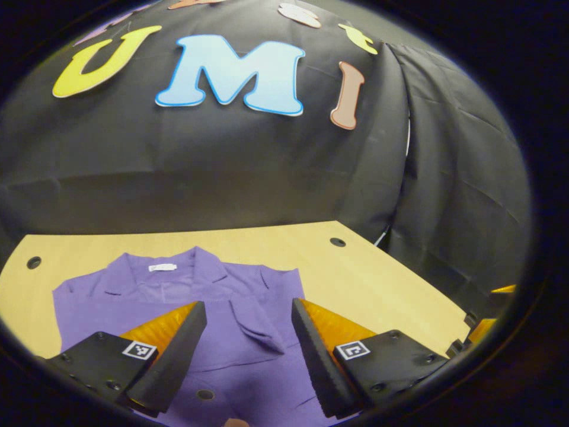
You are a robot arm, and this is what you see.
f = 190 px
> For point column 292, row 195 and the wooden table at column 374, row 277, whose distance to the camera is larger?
Point column 292, row 195, I'd say.
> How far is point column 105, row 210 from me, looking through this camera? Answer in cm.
I'd estimate 33.8 cm.
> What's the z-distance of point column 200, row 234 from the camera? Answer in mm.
That's 478 mm.
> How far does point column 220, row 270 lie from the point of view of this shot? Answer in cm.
About 33.8 cm from the camera.
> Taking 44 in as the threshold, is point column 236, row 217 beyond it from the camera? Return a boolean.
false
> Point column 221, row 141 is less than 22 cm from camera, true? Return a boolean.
false
